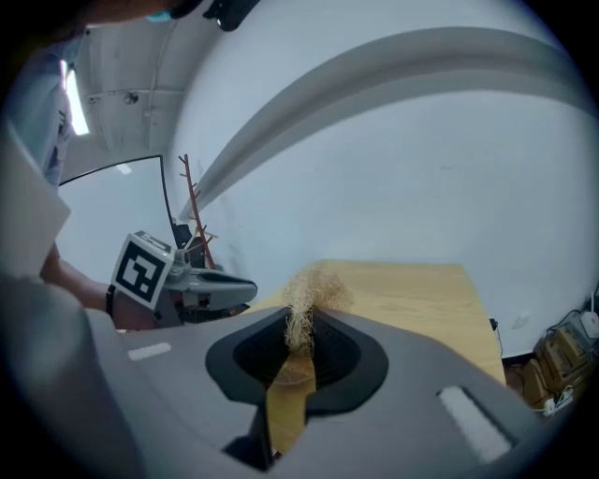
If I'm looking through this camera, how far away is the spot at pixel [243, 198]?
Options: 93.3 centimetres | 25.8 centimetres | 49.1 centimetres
93.3 centimetres
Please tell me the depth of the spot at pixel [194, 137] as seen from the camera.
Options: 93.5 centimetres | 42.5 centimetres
93.5 centimetres
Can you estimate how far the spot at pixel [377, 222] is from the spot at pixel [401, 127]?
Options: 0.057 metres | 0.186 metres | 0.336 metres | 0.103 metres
0.336 metres
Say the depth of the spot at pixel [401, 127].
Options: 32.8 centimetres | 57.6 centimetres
32.8 centimetres
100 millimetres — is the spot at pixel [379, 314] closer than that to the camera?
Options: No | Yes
No
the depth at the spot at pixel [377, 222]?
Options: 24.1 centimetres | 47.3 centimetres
47.3 centimetres
